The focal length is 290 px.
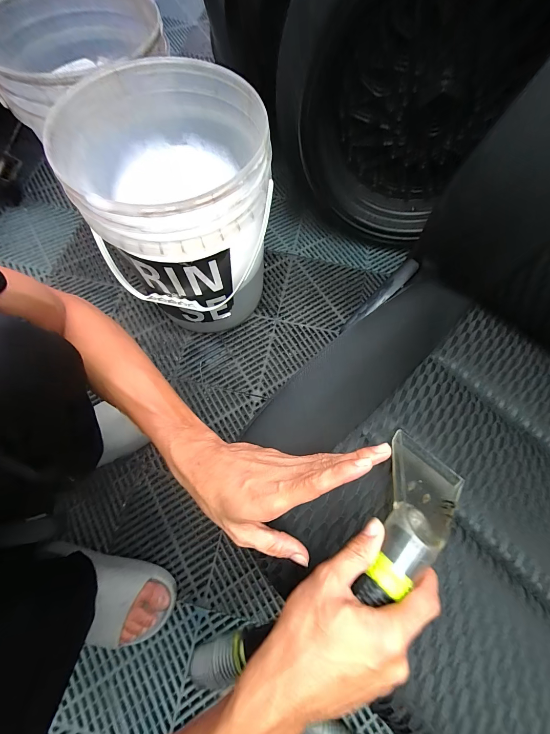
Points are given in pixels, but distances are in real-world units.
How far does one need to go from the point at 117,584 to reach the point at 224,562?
17.9 centimetres

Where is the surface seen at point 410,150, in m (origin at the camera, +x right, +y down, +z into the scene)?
(0.285, -0.455, 0.609)

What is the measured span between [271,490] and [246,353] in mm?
468

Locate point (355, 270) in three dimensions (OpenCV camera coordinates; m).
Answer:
(0.214, -0.256, 0.772)

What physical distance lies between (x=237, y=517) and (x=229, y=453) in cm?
5.9

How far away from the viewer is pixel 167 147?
530mm

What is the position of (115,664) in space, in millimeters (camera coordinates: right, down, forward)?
(-272, 507, 494)

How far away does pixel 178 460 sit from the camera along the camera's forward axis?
28.0 cm

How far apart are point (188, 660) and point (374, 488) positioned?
1.580ft

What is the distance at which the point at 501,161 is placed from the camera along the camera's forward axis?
306 millimetres

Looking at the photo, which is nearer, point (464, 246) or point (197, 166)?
point (464, 246)

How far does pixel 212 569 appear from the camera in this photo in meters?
0.541

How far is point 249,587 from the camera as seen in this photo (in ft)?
1.749

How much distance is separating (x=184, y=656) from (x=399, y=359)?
0.618 metres

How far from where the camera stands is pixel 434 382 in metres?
0.408

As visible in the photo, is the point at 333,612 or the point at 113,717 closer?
the point at 333,612

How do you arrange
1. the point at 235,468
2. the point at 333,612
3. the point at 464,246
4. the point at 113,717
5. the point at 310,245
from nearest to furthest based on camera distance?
the point at 333,612, the point at 235,468, the point at 464,246, the point at 113,717, the point at 310,245

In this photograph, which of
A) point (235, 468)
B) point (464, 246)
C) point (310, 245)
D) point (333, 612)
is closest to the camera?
point (333, 612)

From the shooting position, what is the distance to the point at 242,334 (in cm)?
70.4

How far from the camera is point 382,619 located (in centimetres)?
21.3

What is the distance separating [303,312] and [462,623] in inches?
23.49

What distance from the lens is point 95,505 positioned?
562mm
